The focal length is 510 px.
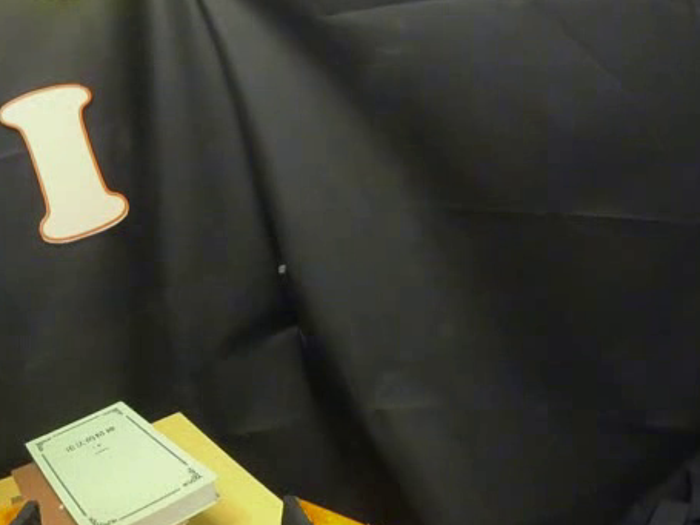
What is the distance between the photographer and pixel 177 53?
2.752 feet

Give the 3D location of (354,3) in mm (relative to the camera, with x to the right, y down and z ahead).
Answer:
(52, -481, 729)

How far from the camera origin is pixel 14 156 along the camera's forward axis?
0.660m

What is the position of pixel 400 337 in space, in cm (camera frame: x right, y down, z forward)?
(8.6, 13.4, 79.5)

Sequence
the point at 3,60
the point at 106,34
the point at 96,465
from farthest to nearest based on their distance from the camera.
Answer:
the point at 106,34 → the point at 3,60 → the point at 96,465

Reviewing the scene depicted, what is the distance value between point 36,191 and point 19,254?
0.127 meters

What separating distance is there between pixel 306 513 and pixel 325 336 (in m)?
0.724

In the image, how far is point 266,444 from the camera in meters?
0.929

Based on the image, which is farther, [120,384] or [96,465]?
[120,384]

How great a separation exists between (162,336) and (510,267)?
63.1 centimetres

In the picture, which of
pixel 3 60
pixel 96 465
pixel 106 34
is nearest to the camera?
pixel 96 465

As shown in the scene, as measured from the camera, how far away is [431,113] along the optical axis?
721 mm

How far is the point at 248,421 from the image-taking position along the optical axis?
92.6 centimetres

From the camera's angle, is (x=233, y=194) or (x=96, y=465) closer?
(x=96, y=465)

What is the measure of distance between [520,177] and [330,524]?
65.1 centimetres

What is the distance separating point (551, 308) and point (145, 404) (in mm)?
741

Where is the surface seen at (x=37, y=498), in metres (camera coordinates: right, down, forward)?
(-0.375, 0.347, 0.468)

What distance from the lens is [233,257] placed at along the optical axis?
2.918 ft

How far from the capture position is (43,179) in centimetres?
69.7

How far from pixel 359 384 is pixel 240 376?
0.248 m

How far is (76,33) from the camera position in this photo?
2.420 feet

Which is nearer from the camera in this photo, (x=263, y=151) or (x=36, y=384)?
(x=36, y=384)

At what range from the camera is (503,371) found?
0.729m
